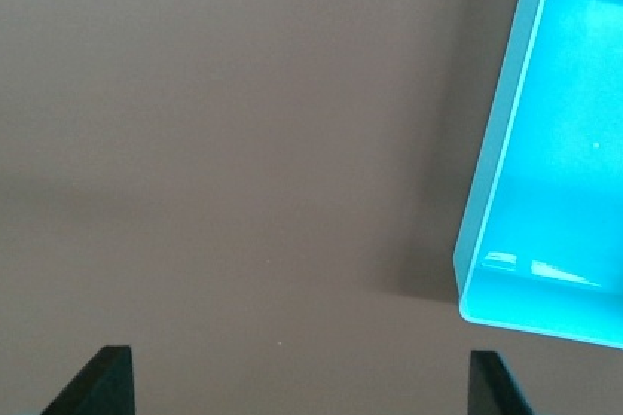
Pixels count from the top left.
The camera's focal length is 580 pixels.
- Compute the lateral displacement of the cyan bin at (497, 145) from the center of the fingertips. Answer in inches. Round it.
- My estimate is 6in right.
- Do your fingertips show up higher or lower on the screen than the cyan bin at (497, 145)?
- In the camera image, the fingertips appear lower than the cyan bin at (497, 145).
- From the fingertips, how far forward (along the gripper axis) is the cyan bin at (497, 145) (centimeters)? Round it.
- 34cm from the fingertips.
